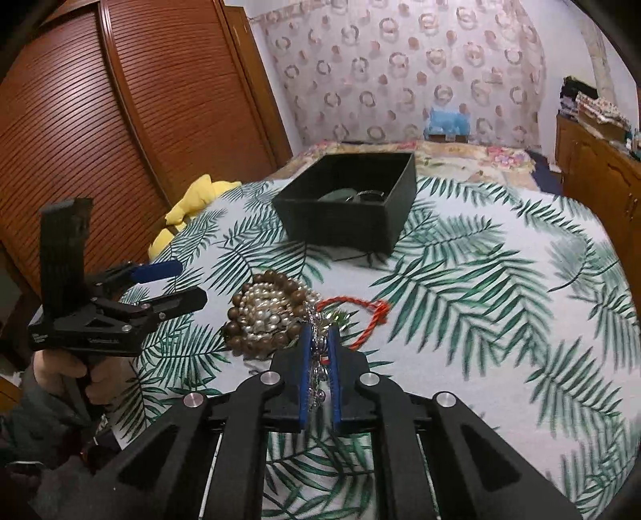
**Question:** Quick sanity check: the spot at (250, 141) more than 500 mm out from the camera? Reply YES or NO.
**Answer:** YES

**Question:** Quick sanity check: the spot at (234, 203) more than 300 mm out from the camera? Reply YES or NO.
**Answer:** YES

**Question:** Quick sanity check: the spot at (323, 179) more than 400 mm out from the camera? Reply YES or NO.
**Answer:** NO

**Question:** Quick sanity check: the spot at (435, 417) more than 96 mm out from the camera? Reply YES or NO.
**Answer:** NO

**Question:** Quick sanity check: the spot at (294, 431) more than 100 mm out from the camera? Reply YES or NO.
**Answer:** NO

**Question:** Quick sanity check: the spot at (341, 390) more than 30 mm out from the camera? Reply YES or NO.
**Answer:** YES

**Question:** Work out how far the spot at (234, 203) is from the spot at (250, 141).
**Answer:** 990 mm

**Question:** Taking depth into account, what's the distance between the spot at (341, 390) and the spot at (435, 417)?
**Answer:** 33 mm

